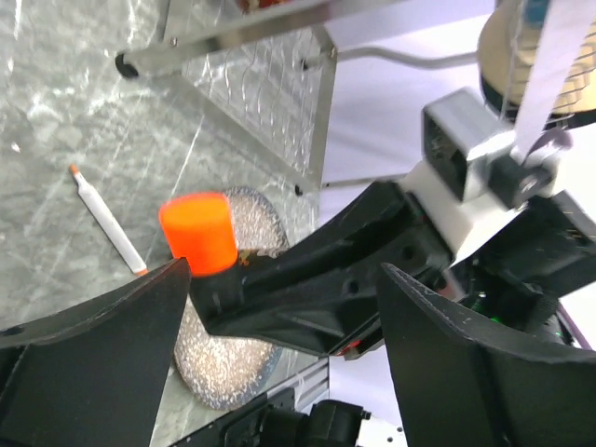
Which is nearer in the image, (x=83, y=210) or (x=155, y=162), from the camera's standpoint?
(x=83, y=210)

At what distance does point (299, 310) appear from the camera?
19.4 cm

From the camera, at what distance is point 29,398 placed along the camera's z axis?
0.201ft

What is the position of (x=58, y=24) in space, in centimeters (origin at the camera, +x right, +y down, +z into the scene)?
(-18.2, -15.4, 27.6)

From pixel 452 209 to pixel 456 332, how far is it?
119 millimetres

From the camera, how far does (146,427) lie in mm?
108

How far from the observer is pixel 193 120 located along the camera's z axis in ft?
1.362

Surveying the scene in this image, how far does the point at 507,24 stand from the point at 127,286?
20.78 inches

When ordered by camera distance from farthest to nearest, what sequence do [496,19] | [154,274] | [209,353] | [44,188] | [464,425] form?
[496,19] → [209,353] → [44,188] → [154,274] → [464,425]

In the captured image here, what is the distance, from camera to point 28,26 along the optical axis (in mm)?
257

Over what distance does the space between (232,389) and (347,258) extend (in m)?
0.316

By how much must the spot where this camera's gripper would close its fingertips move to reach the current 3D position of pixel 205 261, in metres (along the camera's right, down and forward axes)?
(-0.032, -0.003, 0.004)

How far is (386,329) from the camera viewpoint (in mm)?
130

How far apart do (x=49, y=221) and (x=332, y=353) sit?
0.223 meters

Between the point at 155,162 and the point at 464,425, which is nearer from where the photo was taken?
the point at 464,425

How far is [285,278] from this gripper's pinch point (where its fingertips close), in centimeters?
5.6

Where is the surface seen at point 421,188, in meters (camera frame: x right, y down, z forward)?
(0.070, -0.021, 0.205)

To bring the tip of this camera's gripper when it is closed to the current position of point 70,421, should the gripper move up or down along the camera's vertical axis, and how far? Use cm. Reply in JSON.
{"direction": "down", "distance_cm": 2.2}

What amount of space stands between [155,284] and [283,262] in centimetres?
9.6

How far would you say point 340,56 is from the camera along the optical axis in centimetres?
70.0

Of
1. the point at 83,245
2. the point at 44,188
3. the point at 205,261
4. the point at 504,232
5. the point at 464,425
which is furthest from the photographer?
the point at 83,245

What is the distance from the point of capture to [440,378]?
81 millimetres

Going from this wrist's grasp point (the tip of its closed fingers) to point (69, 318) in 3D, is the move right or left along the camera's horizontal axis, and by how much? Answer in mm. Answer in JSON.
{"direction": "left", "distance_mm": 47}

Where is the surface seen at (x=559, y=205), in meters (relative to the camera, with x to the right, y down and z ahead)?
(0.147, -0.012, 0.202)

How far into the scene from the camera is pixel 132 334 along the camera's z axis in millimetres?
98

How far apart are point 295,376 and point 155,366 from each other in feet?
1.868

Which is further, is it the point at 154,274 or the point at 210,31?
the point at 210,31
